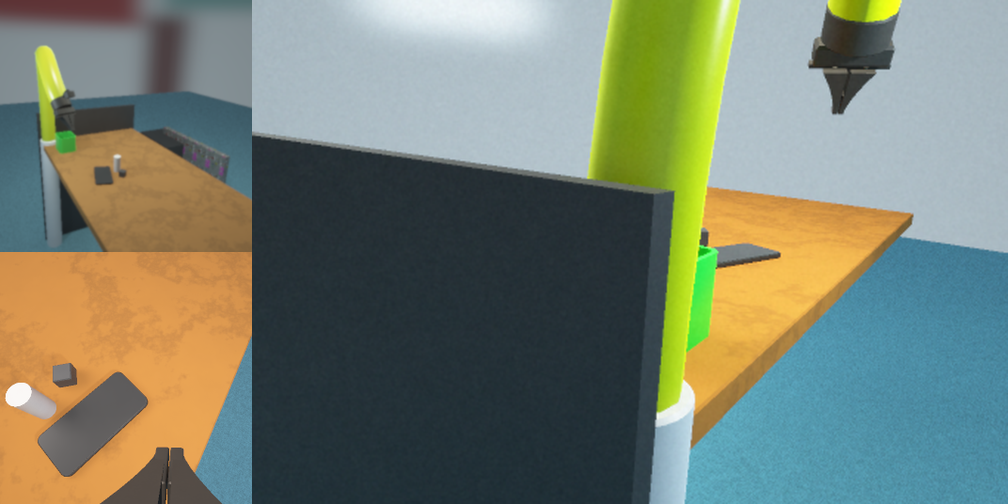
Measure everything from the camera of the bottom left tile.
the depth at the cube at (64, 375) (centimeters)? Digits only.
36.1
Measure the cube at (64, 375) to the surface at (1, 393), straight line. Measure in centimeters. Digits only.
10.7
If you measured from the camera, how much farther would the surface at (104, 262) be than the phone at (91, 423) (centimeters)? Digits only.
12.8
